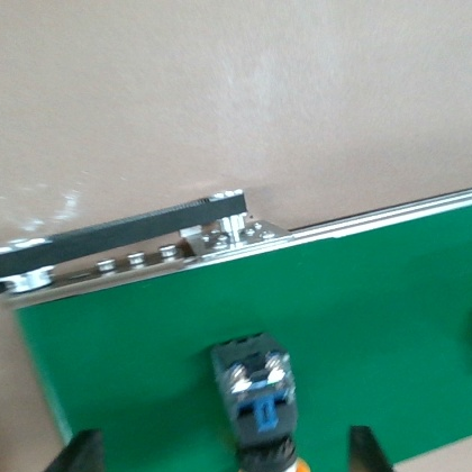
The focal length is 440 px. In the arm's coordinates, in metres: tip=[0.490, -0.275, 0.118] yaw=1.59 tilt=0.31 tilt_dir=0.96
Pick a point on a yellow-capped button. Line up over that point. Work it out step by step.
Yellow-capped button: at (259, 420)
Where the gripper would land: (206, 371)
Error right in the image ≈ 0.017 m
Error up in the image ≈ -0.009 m
Image right, in the arm's axes = (cos(yaw), sin(yaw)) = (cos(1.59), sin(1.59)) = (-0.019, 1.000)
Image up, in the arm's axes = (-sin(yaw), cos(yaw)) = (-1.000, -0.019)
Move = error right × image right + error up × image up = 0.017 × (-0.019, 1.000) + (-0.009) × (-1.000, -0.019) = (0.009, 0.017) m
Goal = tip + move = (0.490, -0.275) + (0.009, 0.017) = (0.499, -0.258) m
Distance to move = √(0.009² + 0.017²) = 0.019 m
Lined up before moving (within 0.02 m)? 0.019 < 0.02, so yes
